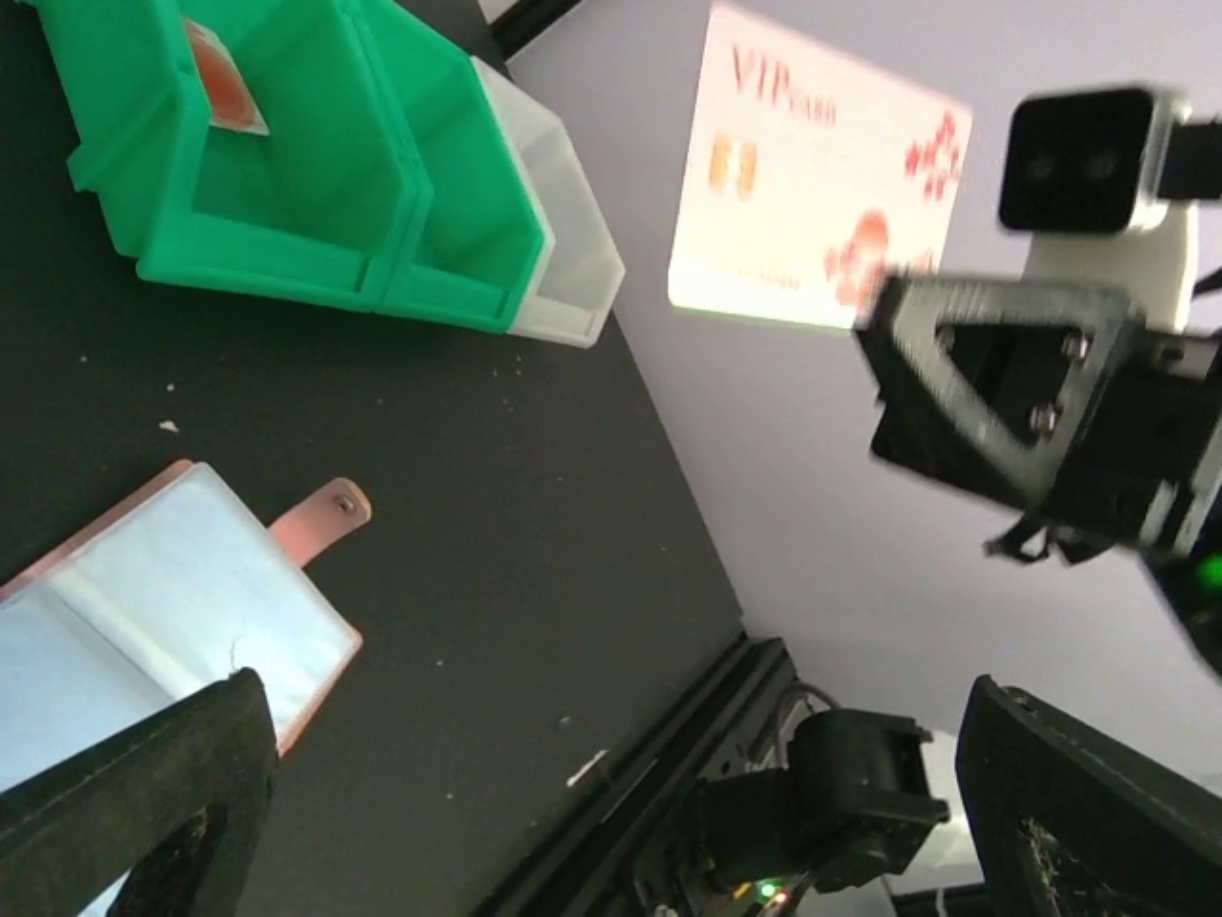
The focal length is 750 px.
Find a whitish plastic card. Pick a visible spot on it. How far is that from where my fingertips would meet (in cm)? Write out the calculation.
Where the fingertips would meet: pixel (618, 723), depth: about 9.6 cm
Whitish plastic card: pixel (825, 161), depth: about 15.8 cm
Forward = object depth - fingertip depth = 15.8 - 9.6 = 6.2 cm
Right of the fingertips: about 4.5 cm
Down from the fingertips: about -9.7 cm
Total distance = sqrt(forward^2 + right^2 + down^2) = sqrt(6.2^2 + 4.5^2 + (-9.7)^2) = 12.4 cm
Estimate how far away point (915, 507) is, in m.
0.710
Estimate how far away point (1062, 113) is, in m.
0.223
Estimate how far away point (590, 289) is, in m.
0.585
